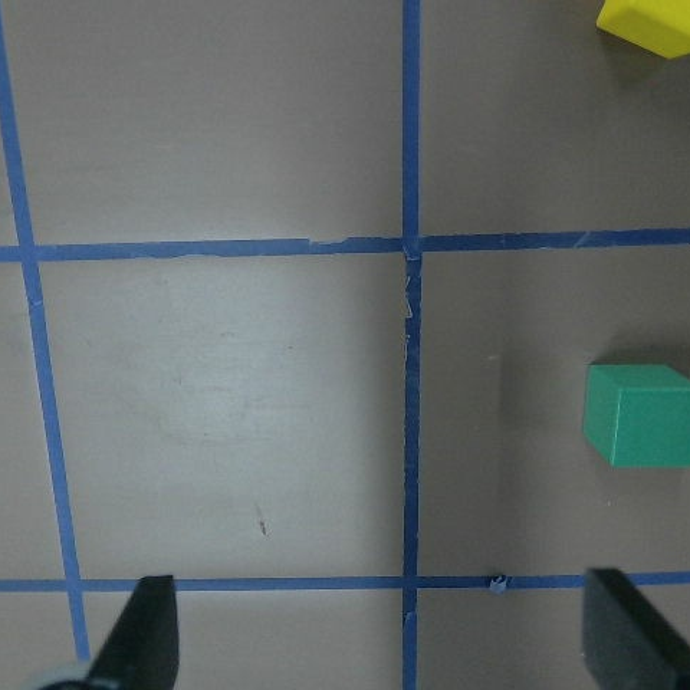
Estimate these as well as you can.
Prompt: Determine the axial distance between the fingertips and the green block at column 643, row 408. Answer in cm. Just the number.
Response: 22.4

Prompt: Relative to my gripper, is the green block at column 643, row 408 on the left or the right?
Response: right

